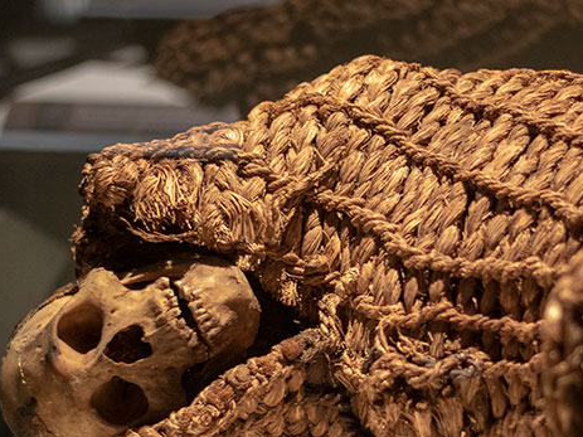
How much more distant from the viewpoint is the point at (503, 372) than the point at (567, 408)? 18.1cm.
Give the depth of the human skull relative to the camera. 105.6cm.
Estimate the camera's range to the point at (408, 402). 97.7cm.
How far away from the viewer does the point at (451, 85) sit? 104.6cm.
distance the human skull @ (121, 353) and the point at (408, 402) 21.5cm.
